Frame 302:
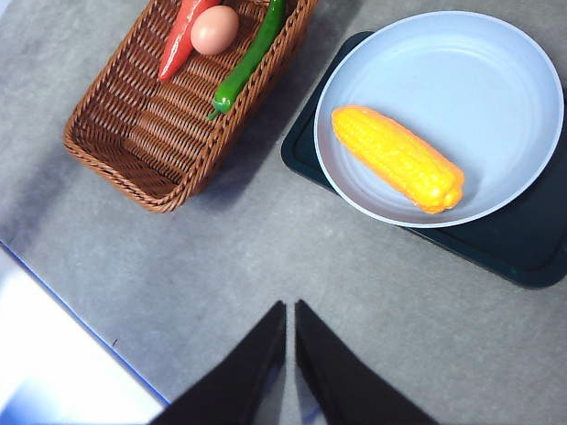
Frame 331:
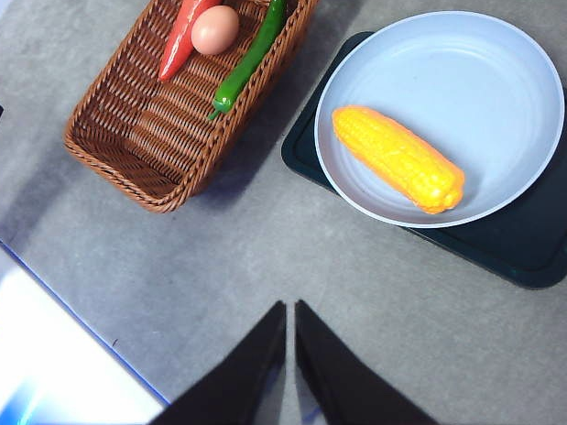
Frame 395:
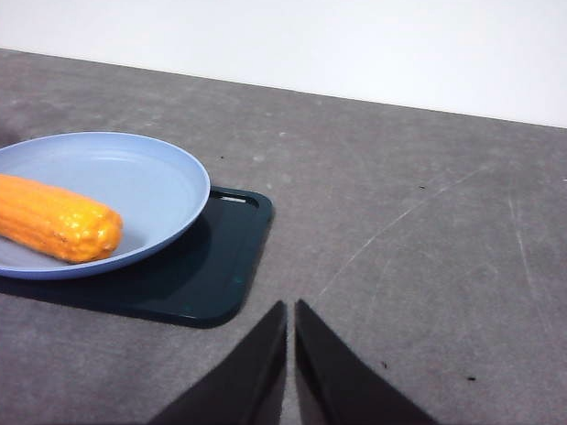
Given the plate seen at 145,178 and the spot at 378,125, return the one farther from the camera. The spot at 378,125
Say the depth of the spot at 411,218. 393 millimetres
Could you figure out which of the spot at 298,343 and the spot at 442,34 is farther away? The spot at 442,34
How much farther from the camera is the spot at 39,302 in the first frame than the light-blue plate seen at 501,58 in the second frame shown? 126 millimetres
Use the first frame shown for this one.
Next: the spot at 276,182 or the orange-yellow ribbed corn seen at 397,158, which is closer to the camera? The orange-yellow ribbed corn seen at 397,158
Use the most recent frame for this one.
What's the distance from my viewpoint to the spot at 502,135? 610 millimetres
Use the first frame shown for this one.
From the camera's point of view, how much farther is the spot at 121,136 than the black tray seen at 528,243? 178 millimetres
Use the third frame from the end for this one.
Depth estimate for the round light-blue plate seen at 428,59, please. 386 millimetres
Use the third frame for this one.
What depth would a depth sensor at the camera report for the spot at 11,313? 258 millimetres
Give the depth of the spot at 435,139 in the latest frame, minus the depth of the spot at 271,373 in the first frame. 484 millimetres
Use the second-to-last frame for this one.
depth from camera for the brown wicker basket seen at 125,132 497 millimetres
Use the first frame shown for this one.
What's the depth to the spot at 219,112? 449 millimetres
